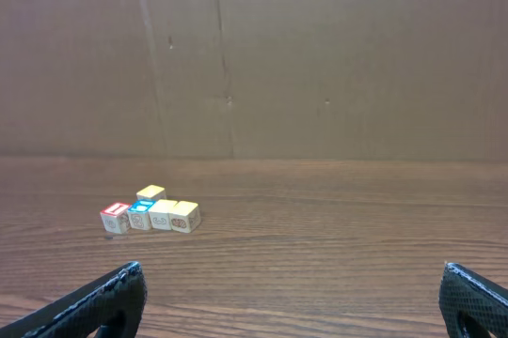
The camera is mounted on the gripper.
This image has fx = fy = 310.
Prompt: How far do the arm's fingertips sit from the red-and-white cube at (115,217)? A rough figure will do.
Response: about 397 millimeters

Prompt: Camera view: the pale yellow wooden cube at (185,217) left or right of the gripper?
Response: left

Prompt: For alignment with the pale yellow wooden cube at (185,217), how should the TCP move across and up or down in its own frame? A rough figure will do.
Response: left 143 millimeters, then down 159 millimeters

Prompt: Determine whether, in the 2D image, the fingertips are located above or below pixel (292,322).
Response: above

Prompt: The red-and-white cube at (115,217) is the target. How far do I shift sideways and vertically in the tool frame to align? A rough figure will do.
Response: left 240 millimeters, then down 161 millimeters

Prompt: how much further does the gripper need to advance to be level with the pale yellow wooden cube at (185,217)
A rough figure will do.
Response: about 271 millimeters

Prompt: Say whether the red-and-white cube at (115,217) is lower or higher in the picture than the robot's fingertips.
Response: higher

